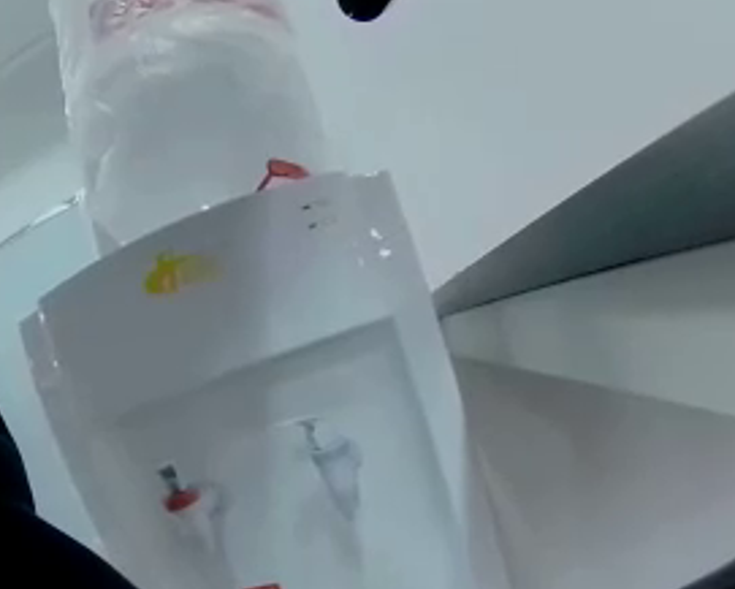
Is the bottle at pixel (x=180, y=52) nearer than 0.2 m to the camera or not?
No.
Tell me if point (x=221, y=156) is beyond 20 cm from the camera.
Yes.
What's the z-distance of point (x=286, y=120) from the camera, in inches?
Approx. 14.0 in.
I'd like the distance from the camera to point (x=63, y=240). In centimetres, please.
Approx. 240.6 cm.
